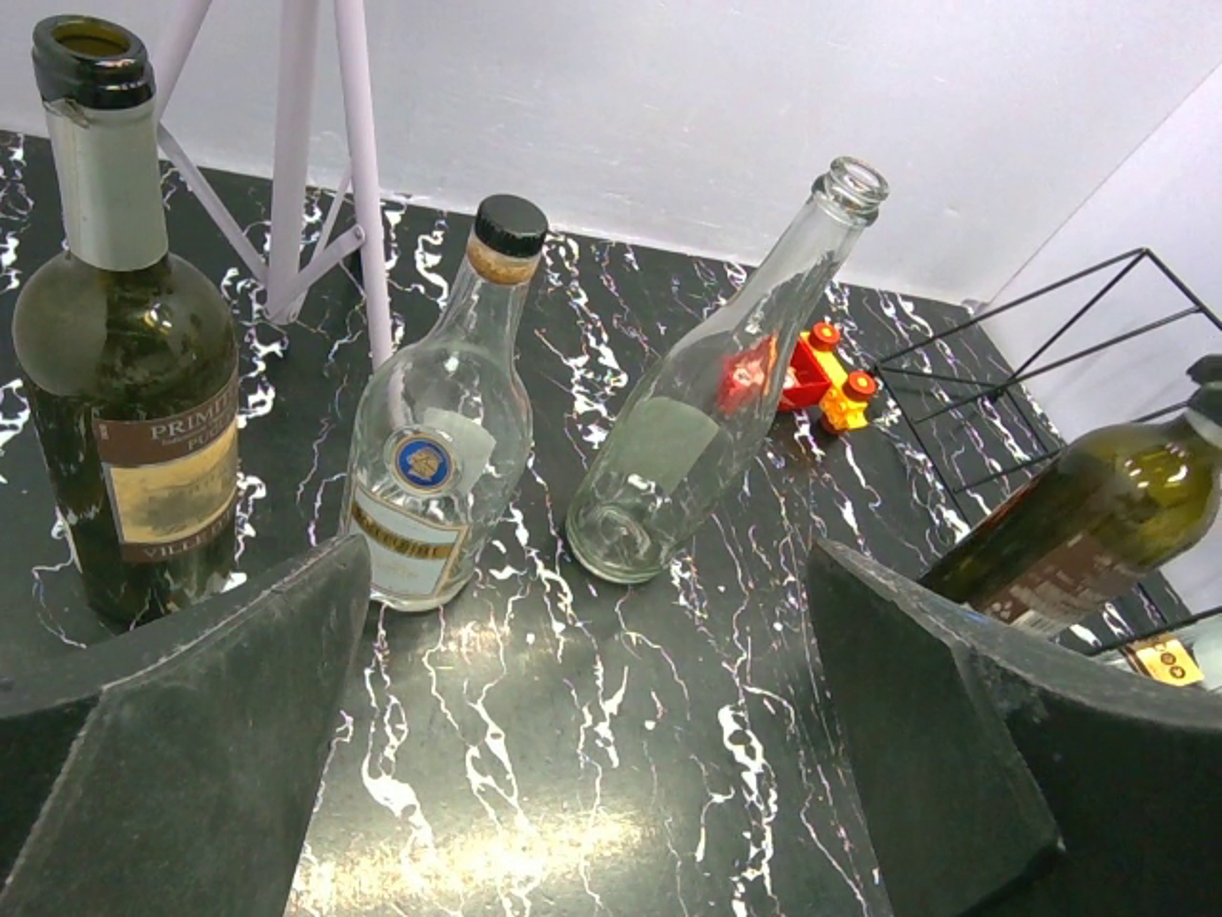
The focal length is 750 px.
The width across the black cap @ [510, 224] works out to 0.025 m.
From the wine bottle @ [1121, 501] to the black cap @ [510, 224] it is 0.316 m.
